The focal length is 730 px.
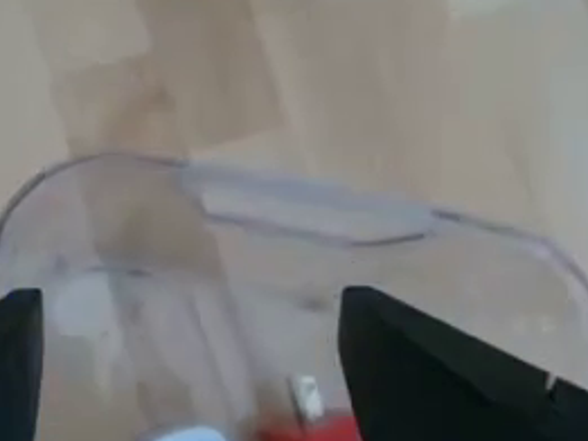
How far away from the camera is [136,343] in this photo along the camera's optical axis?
0.929 ft

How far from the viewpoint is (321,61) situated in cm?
33.4

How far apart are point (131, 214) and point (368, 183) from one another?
103 millimetres

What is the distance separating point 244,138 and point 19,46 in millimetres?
104

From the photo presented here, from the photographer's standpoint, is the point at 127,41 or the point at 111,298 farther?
the point at 127,41

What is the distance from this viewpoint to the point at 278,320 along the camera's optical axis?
303 mm

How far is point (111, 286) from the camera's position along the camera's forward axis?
28.4cm

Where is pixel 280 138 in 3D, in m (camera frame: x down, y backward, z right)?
(-0.035, -0.320, -0.007)

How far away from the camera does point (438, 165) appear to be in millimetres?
340

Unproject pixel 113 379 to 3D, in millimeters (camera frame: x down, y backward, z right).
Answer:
(62, -278, -70)

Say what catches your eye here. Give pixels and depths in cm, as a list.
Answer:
- tray (474,282): 33.3 cm

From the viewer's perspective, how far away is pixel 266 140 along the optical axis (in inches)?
12.52

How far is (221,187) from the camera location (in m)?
0.307

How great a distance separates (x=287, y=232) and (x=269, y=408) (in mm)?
71

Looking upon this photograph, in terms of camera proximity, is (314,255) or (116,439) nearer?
(116,439)

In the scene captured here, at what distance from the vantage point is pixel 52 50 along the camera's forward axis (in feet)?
0.972

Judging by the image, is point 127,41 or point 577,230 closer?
point 127,41

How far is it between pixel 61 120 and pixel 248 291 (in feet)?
0.343
